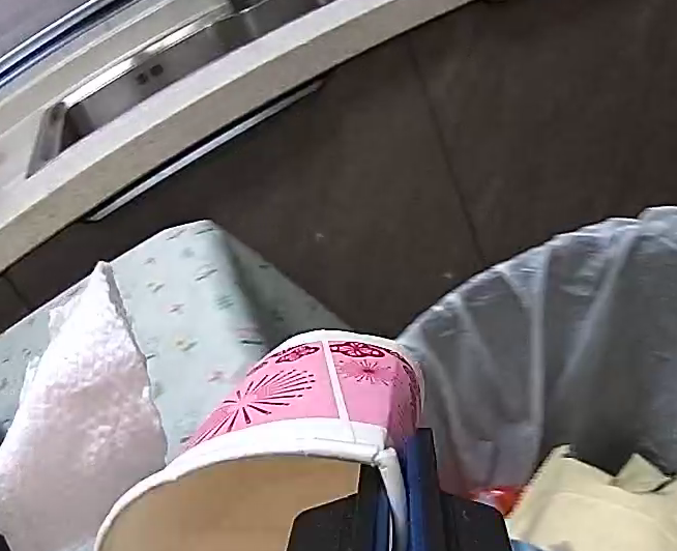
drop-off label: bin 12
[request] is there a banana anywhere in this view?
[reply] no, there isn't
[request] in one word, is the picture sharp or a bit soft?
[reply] soft
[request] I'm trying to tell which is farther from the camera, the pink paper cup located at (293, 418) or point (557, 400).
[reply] point (557, 400)
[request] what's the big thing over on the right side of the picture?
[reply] it's a bin with a plastic liner in it.
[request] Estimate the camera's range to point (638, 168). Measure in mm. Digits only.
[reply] 917
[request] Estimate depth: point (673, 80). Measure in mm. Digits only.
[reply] 868
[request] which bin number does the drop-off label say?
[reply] the label says bin 12.
